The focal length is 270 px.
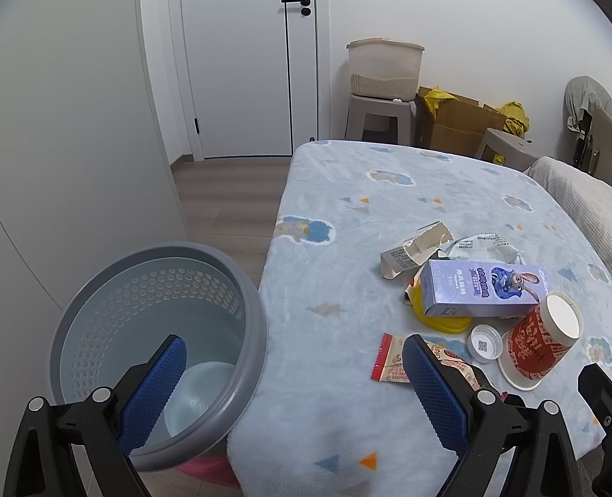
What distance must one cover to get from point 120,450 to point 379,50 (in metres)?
1.335

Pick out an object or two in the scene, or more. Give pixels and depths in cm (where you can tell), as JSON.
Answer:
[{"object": "bin", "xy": [258, 321], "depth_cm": 22.1}, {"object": "door handle", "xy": [306, 2]}, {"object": "snack wrapper", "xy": [393, 358], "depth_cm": 21.0}, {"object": "purple box", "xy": [480, 290], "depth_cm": 19.7}]

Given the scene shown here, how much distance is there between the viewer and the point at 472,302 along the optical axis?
0.192 metres

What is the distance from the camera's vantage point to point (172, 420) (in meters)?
0.302

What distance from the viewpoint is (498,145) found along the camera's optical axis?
0.818 metres

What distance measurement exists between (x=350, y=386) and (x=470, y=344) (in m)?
0.125

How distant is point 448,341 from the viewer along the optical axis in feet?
0.723

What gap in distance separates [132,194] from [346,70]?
124.3 centimetres

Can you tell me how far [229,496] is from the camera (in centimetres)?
39.4

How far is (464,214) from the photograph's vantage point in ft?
1.258

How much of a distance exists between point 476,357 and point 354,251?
181 millimetres

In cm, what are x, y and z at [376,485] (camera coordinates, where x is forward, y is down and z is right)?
(12.9, 16.6, 5.3)

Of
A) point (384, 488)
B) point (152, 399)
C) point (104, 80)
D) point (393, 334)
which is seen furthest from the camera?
point (104, 80)

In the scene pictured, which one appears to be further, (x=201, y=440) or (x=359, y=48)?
(x=359, y=48)

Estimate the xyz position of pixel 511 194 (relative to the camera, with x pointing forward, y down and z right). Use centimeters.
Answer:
(46.0, -13.0, 45.6)

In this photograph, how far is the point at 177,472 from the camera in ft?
1.410

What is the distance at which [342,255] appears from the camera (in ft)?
1.013

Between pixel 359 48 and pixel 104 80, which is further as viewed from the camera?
pixel 359 48
